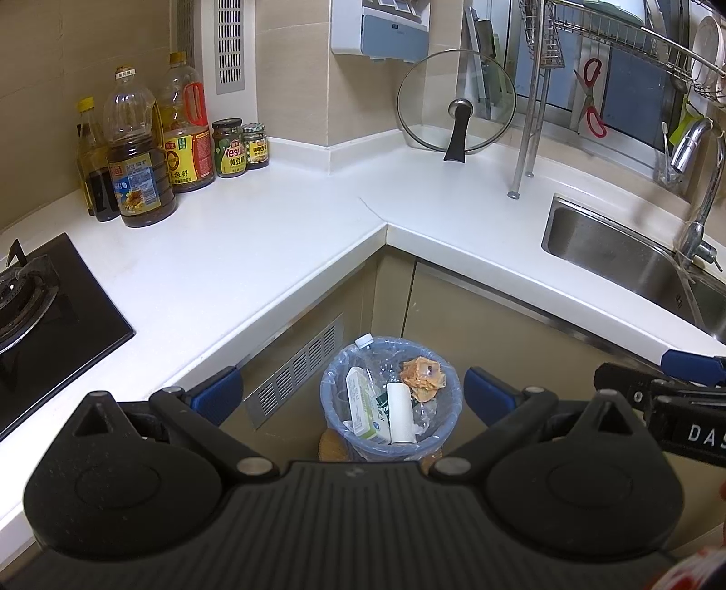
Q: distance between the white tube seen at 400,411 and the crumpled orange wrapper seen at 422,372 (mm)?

That's roughly 90 mm.

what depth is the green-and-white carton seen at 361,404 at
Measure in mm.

Roughly 514 mm.

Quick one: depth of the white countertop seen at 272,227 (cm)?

It's 49.4 cm away.

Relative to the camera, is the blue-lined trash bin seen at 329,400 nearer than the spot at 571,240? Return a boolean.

True

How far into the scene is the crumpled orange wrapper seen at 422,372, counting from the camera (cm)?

That's 58.3 cm.

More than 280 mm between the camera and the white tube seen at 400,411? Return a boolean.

True

